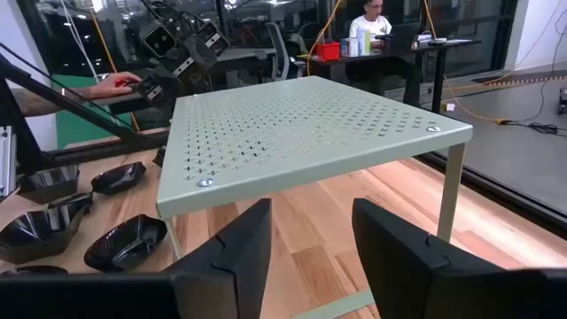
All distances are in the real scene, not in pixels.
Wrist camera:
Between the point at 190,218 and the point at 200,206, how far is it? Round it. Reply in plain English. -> Straight-line distance, the point at 200,206 to the point at 190,218: 26 centimetres.
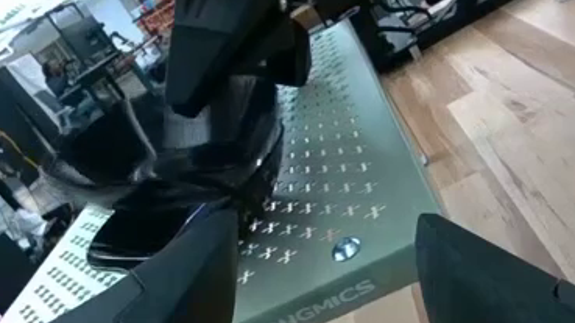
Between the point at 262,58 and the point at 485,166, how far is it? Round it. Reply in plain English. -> Straight-line distance, the point at 485,166 to the point at 262,58: 25 centimetres.
